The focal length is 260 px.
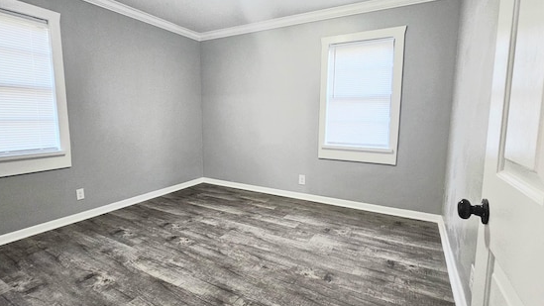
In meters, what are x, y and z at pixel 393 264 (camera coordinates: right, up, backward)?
(1.00, -0.91, -2.11)

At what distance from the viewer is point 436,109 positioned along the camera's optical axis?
2793 mm

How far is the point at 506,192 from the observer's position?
59cm

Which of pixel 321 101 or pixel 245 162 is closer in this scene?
pixel 321 101

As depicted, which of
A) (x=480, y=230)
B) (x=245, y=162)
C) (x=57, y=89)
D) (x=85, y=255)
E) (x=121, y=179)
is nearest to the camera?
(x=480, y=230)

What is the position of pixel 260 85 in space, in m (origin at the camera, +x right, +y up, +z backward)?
(-0.18, 1.03, -3.87)

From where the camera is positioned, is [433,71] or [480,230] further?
[433,71]

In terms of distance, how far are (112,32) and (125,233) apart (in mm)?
2398

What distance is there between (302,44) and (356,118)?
49.4 inches

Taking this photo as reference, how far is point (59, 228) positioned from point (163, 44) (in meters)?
2.67

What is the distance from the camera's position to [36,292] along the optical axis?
1791 millimetres

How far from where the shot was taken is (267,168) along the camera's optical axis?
397cm

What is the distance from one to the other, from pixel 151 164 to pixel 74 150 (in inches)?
39.1

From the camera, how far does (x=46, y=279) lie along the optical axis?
1.93 metres

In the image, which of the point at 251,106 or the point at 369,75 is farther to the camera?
the point at 251,106

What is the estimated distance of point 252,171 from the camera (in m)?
4.12

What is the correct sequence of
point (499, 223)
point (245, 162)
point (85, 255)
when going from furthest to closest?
point (245, 162), point (85, 255), point (499, 223)

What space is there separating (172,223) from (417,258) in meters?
2.48

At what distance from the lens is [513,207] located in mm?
552

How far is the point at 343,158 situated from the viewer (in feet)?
11.0

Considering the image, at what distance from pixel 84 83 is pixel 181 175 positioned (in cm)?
189

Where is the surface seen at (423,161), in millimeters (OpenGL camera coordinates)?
(1746, -100, -2926)

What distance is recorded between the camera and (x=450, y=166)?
8.19 ft
